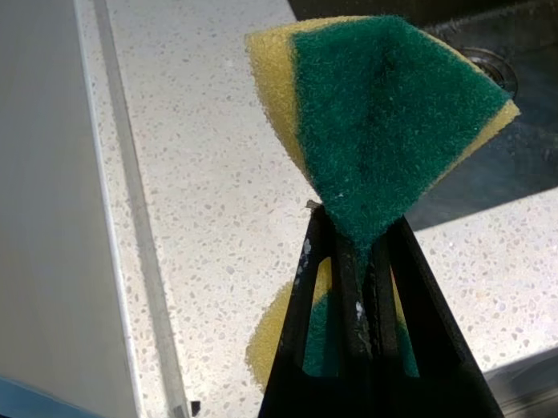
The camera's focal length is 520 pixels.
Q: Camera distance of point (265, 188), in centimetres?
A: 37.0
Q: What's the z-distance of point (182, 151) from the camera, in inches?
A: 15.5
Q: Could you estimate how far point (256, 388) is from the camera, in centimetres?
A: 30.1
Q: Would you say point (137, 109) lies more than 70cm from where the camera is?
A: No
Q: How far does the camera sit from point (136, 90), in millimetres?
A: 429
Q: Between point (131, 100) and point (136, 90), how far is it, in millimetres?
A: 11
